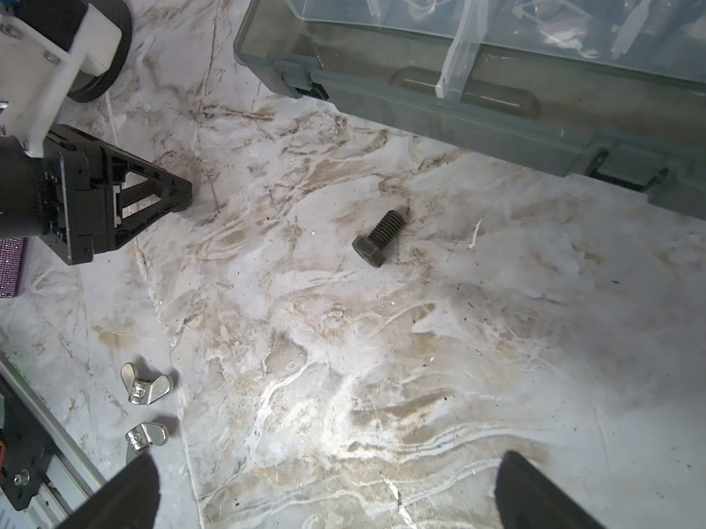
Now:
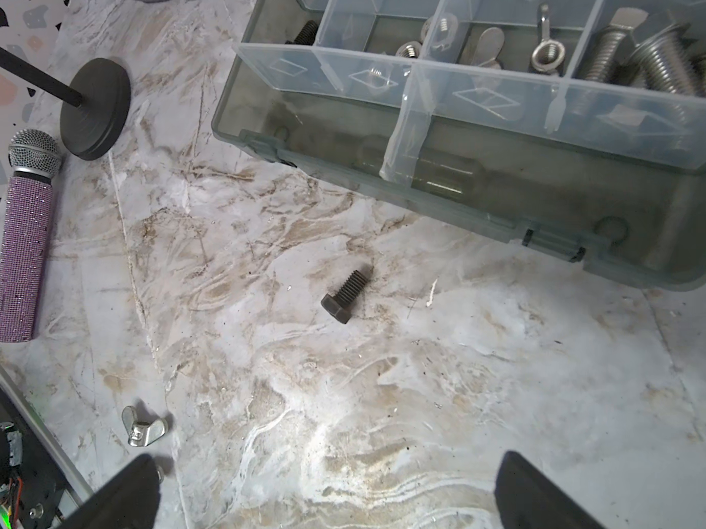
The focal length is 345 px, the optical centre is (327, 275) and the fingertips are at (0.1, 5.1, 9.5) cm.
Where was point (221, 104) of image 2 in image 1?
[243, 28]
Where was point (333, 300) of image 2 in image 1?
[368, 240]
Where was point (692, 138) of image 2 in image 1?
out of view
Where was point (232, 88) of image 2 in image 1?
[255, 13]
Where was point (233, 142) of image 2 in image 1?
[255, 68]
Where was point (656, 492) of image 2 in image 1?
out of view
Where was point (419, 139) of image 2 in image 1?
[470, 60]
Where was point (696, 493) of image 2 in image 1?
out of view
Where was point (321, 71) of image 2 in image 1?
out of view
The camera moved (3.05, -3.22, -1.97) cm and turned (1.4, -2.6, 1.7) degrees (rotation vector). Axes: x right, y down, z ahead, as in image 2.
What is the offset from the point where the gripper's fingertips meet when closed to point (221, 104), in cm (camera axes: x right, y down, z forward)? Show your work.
Match in image 1: (243, 28)
Lens distortion: small
Corrected for the turn = (243, 28) rotated by (-1.4, 2.6, -1.7) degrees = (254, 45)
Shift in y = 45 − 104 = -59 px
Pixels from centre = 45 − 275 = -230 px
Depth = (focal length × move down − pixels from centre × move ahead) ÷ shift = (345 × (-3.22) − (-230) × (-1.97)) ÷ (-59) = (-1110.9 − 453.1) ÷ (-59) = -1564 ÷ (-59) = 26.5 cm
Right of the camera ≈ -8.2 cm
Down from the camera ≈ -12.3 cm
From the fingertips = (right, down, depth) − fingertips = (-8.2, -12.3, 26.5) − (0.1, 5.1, 9.5) = (-8.3, -17.4, 17.0) cm
If I closed now, would that point be between the fingertips? no
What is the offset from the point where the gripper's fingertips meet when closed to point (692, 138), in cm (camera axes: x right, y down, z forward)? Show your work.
Match in image 1: out of view, so can't triangulate
Depth by eye ≈ 15.4 cm
Right of the camera ≈ 16.4 cm
Down from the camera ≈ -5.7 cm
From the fingertips = (right, down, depth) − fingertips = (16.4, -5.7, 15.4) − (0.1, 5.1, 9.5) = (16.3, -10.8, 5.9) cm
If I closed now, would that point be between the fingertips? no
